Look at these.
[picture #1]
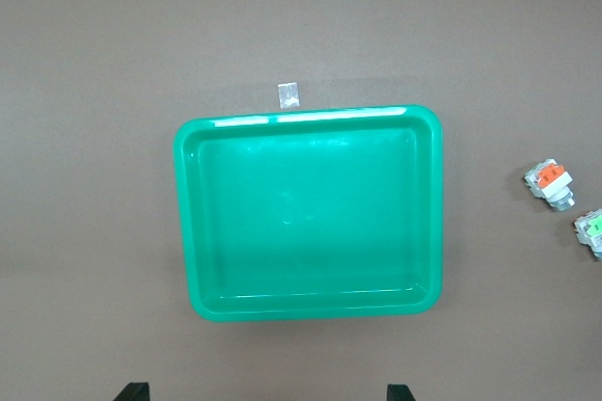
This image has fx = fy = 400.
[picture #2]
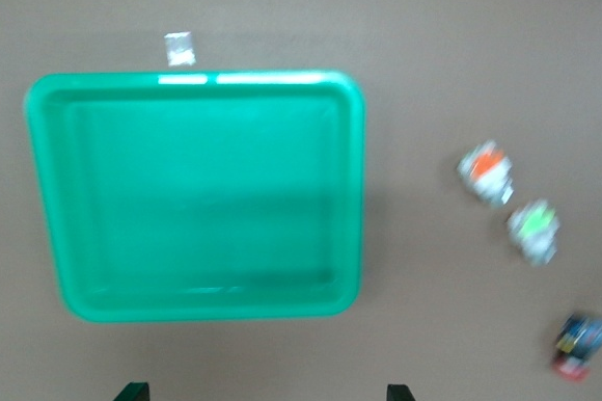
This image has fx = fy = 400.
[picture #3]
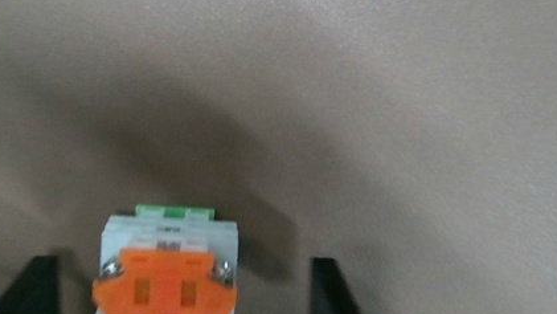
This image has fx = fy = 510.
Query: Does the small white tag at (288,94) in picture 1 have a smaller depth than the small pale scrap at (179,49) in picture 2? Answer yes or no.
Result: No.
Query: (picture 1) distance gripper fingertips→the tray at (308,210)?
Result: Approximately 387 mm.
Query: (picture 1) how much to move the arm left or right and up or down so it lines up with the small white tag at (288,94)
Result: Right by 2 mm and up by 218 mm.
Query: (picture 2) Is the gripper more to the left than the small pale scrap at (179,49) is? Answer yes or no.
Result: No.
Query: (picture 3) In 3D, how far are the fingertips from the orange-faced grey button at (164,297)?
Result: Approximately 25 mm.
